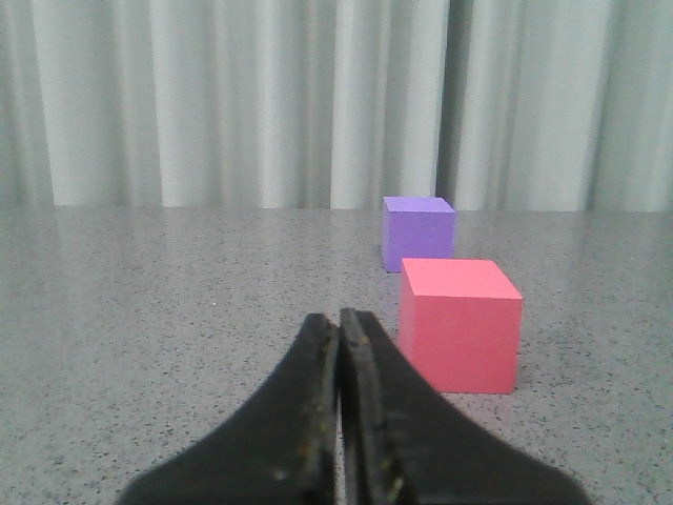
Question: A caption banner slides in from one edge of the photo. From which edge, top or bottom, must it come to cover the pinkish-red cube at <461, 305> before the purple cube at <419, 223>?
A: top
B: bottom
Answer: B

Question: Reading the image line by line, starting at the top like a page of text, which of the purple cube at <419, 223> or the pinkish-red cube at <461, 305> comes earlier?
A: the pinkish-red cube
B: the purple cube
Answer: B

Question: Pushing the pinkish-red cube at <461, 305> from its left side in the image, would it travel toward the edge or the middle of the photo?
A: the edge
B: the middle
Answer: A

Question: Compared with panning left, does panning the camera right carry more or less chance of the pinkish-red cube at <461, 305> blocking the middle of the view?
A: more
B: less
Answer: A

